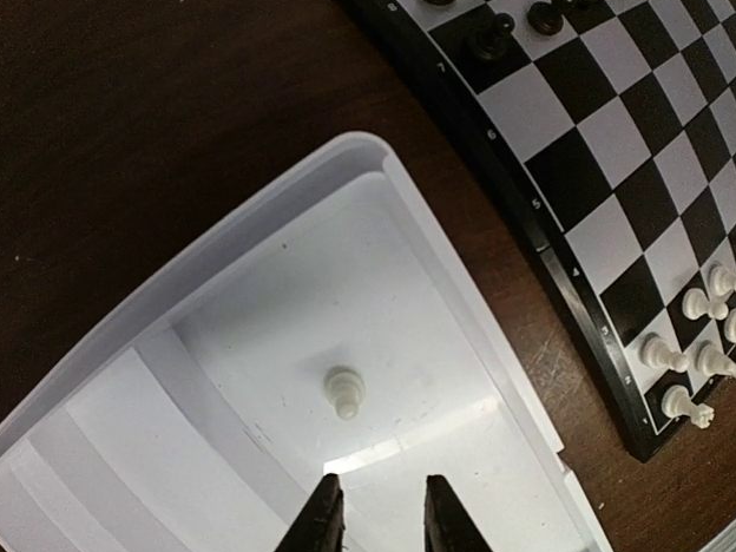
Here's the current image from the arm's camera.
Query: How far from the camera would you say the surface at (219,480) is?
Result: 15.8 cm
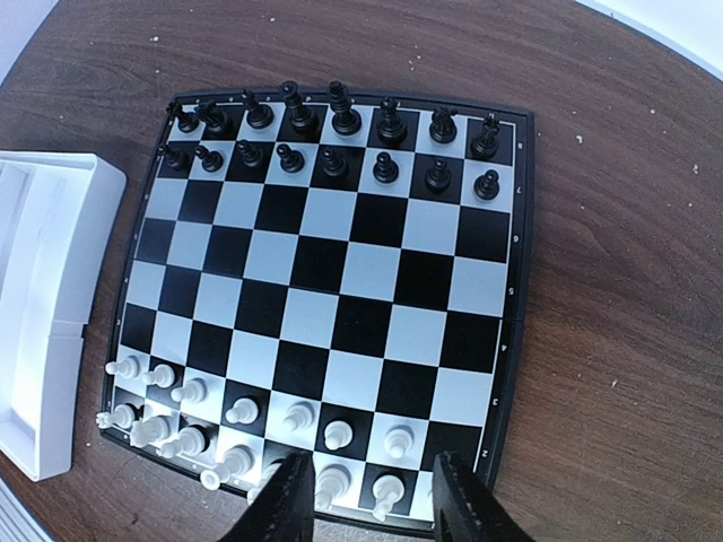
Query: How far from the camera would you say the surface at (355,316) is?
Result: 22.1 cm
